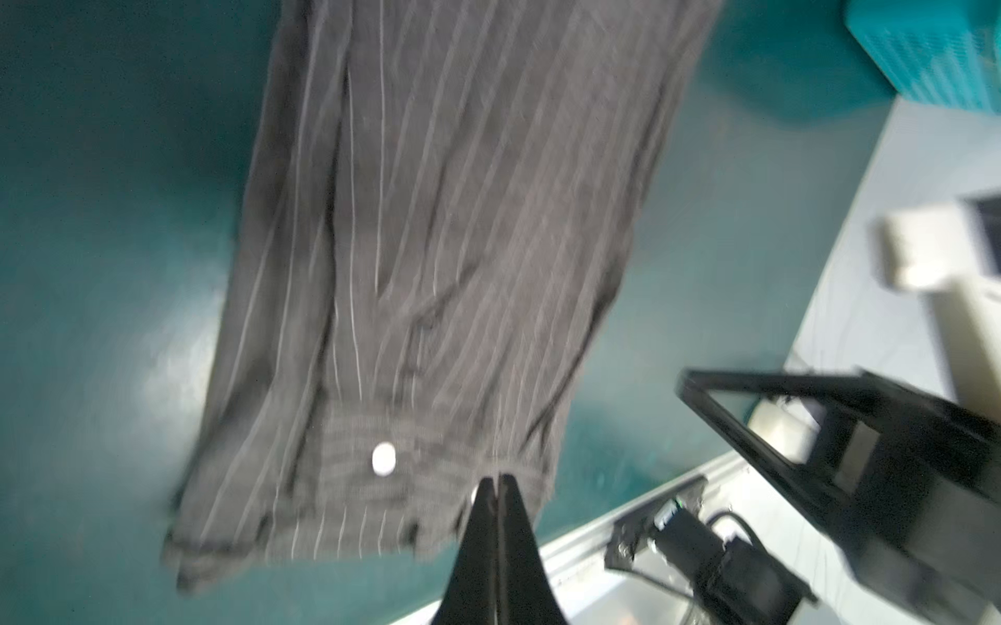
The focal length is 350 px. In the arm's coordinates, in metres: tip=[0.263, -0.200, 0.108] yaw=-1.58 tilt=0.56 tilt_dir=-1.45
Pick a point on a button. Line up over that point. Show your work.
Button: at (383, 454)
Spot straight below the gripper: (385, 346)
Offset right in the picture ≈ -0.008 m
Offset up in the picture ≈ -0.059 m
Picture right, in the arm's axes = (cos(yaw), sin(yaw)) = (cos(-1.58), sin(-1.58)) = (-0.009, -1.000)
Picture up, in the arm's axes = (-sin(yaw), cos(yaw)) = (1.000, -0.009)
Move = offset right × picture right + offset up × picture up = -0.008 × (-0.009, -1.000) + (-0.059) × (1.000, -0.009) = (-0.059, 0.009) m
Target = tip + move = (0.263, -0.200) + (-0.059, 0.009) = (0.204, -0.191) m
Length of the move = √((-0.059)² + 0.009²) = 0.060 m
Lined up before moving (within 0.02 m)? 0.060 ≥ 0.02, so no
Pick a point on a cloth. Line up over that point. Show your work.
Cloth: at (464, 128)
Spot straight below the gripper: (385, 346)
Offset right in the picture ≈ 0.046 m
Offset up in the picture ≈ 0.091 m
Picture right, in the arm's axes = (cos(yaw), sin(yaw)) = (cos(-1.58), sin(-1.58)) = (-0.009, -1.000)
Picture up, in the arm's axes = (-sin(yaw), cos(yaw)) = (1.000, -0.009)
Move = offset right × picture right + offset up × picture up = 0.046 × (-0.009, -1.000) + 0.091 × (1.000, -0.009) = (0.091, -0.047) m
Target = tip + move = (0.263, -0.200) + (0.091, -0.047) = (0.354, -0.247) m
Length of the move = √(0.091² + (-0.047)²) = 0.102 m
Lined up before moving (within 0.02 m)? 0.102 ≥ 0.02, so no
